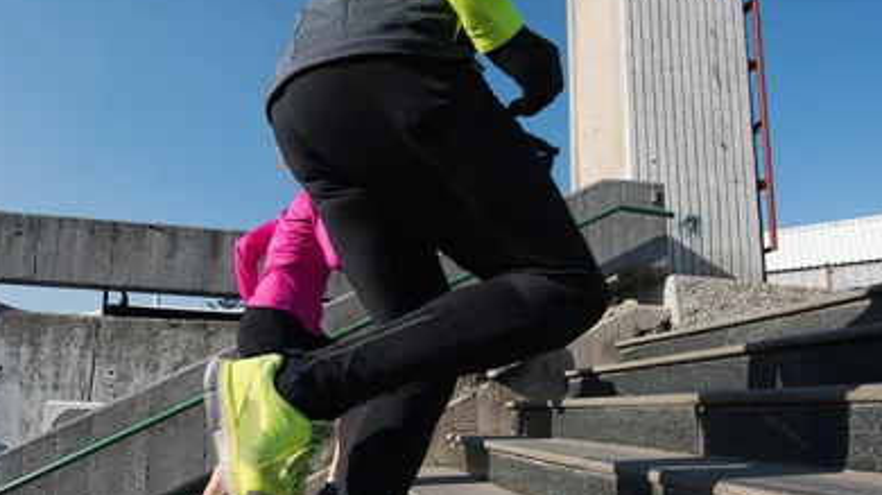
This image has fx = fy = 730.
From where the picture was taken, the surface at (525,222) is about 100.7 centimetres away.
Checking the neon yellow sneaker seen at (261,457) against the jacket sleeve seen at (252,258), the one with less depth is the neon yellow sneaker.
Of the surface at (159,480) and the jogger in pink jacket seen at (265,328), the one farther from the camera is the surface at (159,480).
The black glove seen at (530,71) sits 102.9 centimetres from the camera.
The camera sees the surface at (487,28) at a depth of 99.5 centimetres.
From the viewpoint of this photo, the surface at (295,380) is 99.8 centimetres away.
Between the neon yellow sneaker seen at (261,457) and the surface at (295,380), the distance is 11.3 centimetres.
